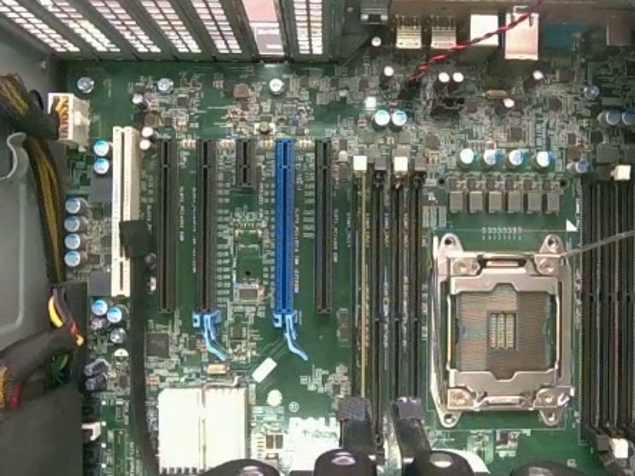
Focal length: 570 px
How much distance separates the camera from the spot at (2, 110), in cm? Round it.
Answer:
approximately 23 centimeters
How far apart are the empty CPU socket at (498, 330) and the spot at (632, 33) in real space, point to point, in cm? Round it.
Answer:
approximately 17 centimeters
The spot at (632, 33) is how far from the camera, in cm? Round it.
Answer:
approximately 29 centimeters
How far does the camera sit from the empty CPU socket at (498, 330), in cm? Round it.
Answer:
approximately 30 centimeters
Say the depth of the spot at (206, 49). [cm] Round it.
Answer:
approximately 28 centimeters
If I'm looking through this camera, how far away is the spot at (2, 173), in cm? Round it.
Answer:
approximately 25 centimeters
